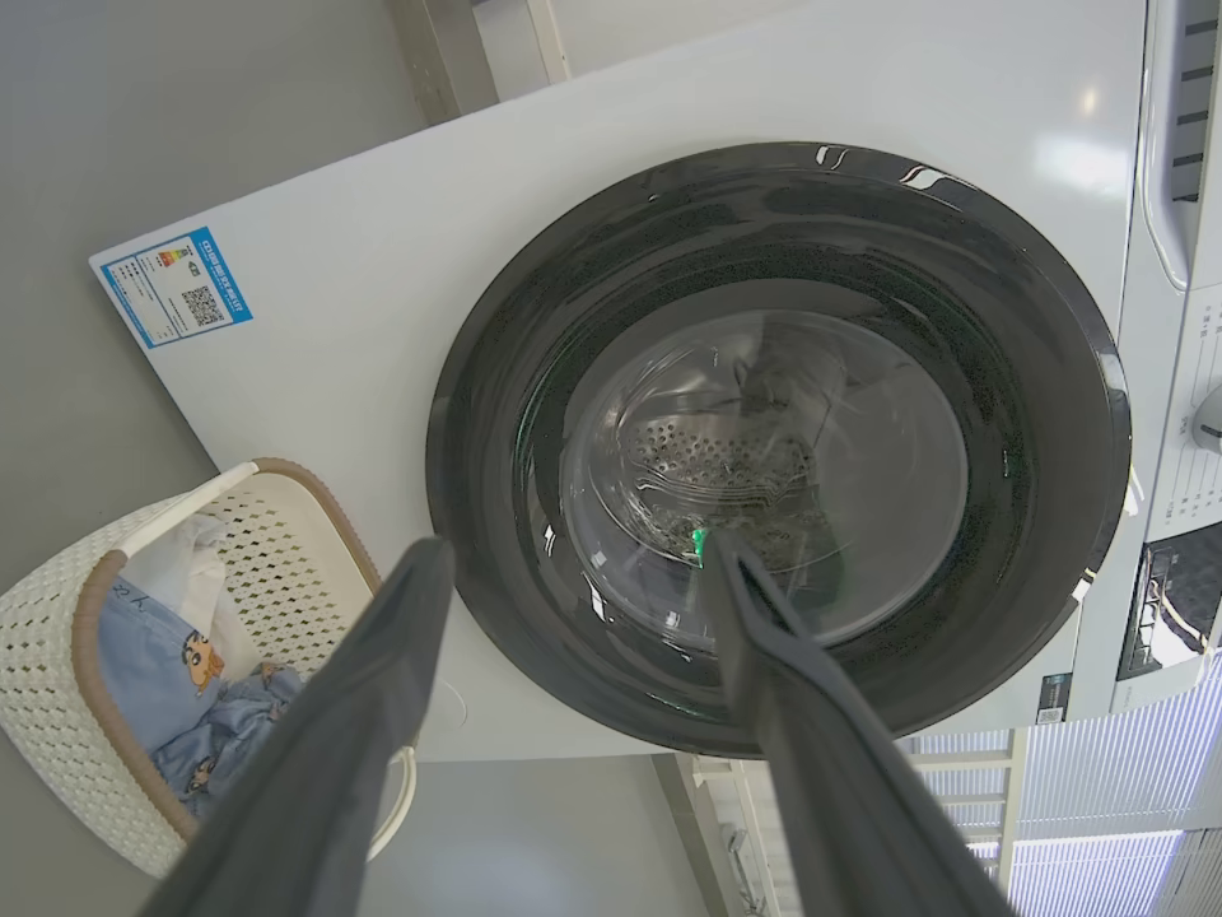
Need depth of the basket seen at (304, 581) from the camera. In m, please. Approx. 0.511 meters
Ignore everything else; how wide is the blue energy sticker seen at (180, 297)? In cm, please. Approx. 6.5 centimeters
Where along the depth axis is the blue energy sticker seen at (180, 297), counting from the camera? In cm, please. Approx. 44.0 centimeters
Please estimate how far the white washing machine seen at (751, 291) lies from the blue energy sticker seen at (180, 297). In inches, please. Approx. 15.6 inches
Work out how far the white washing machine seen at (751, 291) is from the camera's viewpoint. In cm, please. Approx. 38.4 centimeters
